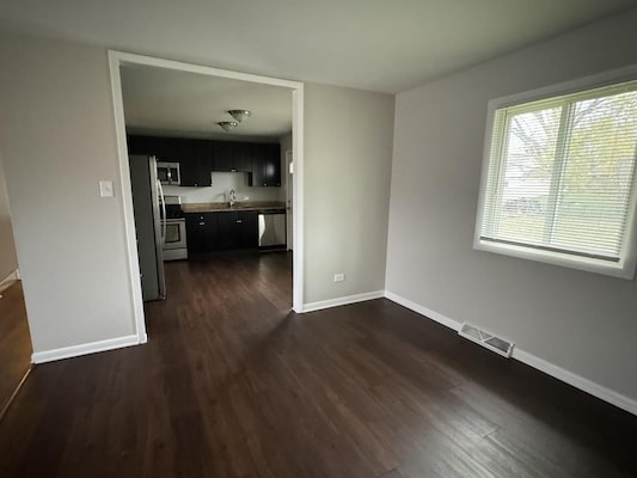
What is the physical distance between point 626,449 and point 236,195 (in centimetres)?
638

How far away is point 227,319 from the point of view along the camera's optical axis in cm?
313

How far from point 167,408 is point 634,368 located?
2.91 metres

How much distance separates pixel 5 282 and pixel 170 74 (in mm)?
3808

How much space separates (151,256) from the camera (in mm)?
3516

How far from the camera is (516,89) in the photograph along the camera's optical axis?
247 centimetres

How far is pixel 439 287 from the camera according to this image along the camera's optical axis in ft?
10.6

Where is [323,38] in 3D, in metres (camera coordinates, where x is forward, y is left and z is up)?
(2.16, -0.02, 1.41)

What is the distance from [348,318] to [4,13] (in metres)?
3.48

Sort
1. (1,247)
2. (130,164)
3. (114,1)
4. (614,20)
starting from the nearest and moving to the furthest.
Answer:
(114,1) → (614,20) → (130,164) → (1,247)

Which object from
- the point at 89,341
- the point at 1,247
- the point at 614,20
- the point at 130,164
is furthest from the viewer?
the point at 1,247

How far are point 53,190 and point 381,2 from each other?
2562 millimetres

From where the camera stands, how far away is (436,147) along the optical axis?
3.12m

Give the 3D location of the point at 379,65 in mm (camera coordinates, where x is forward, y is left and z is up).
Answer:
(2669, -505, 1494)

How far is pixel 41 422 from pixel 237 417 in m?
1.16

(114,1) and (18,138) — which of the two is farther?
(18,138)

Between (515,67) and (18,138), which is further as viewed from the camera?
(515,67)

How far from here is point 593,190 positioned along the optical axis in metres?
2.17

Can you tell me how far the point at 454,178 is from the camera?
9.79 feet

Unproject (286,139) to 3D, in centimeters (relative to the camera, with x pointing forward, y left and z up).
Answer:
(643, 73, 212)

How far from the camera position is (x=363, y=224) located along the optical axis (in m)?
3.64

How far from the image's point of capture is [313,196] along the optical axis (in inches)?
127

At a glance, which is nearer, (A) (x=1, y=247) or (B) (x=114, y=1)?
(B) (x=114, y=1)
